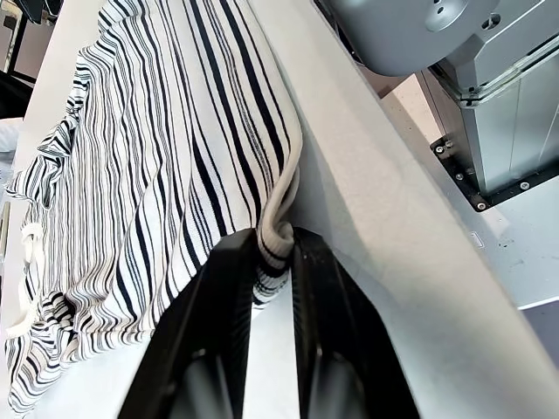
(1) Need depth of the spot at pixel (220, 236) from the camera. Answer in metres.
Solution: 0.113 metres
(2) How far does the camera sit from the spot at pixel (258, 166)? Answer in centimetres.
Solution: 11.0 centimetres
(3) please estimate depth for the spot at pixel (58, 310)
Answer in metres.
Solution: 0.231 metres
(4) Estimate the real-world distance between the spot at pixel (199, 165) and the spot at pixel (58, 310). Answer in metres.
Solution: 0.211 metres
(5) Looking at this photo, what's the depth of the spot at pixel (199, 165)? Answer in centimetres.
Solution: 13.2 centimetres
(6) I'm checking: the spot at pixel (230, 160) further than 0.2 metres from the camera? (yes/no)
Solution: no
